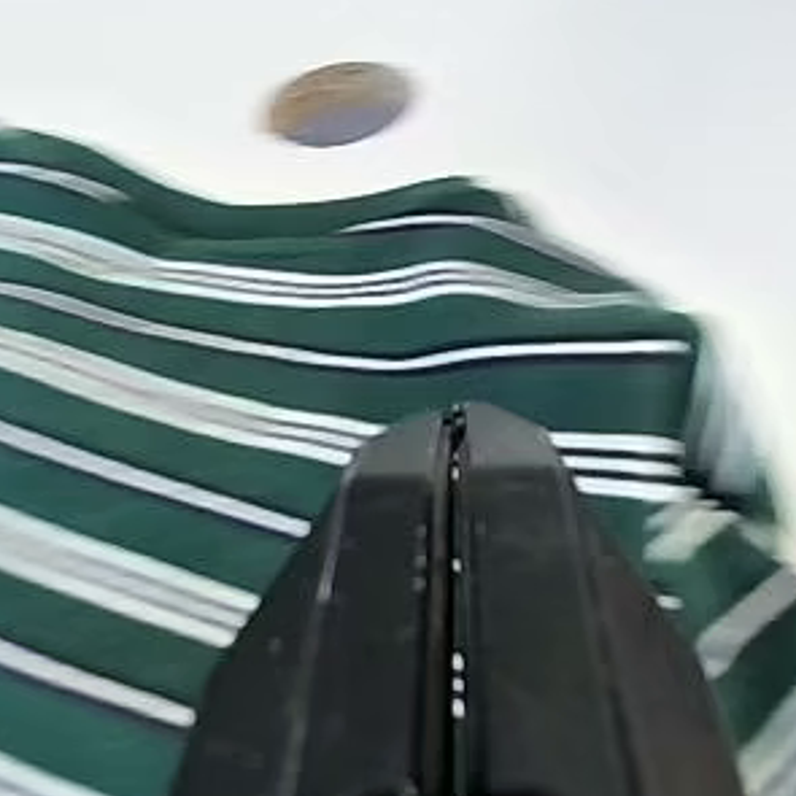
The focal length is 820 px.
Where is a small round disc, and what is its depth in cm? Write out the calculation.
Position in the image: (335, 106)
Edge pixels: (268, 105), (411, 105)
Apparent size = 411 - 268 = 143 px
Real size ≈ 5.0 cm
Distance = focal length * real size / apparent size = 820 * 5.0 / 143 = 28.7 cm
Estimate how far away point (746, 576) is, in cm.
14.6
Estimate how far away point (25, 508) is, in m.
0.167
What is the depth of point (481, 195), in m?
0.231
